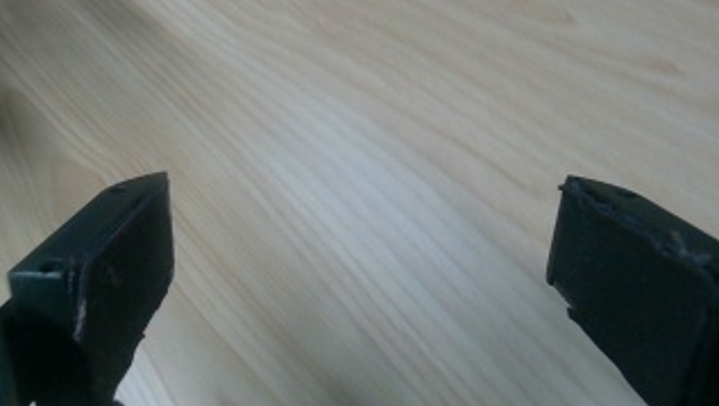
How far apart are point 443,132 and point 686,239 in real space, point to point?
Answer: 13.5 cm
How much distance lies between point 706,298 and point 627,191, point to point?
Answer: About 2.6 cm apart.
distance point 318,128 and point 318,343
Answer: 9.0 cm
Would you say point 318,343 lies more than 10 cm from where the camera is? Reply YES or NO.
Answer: YES
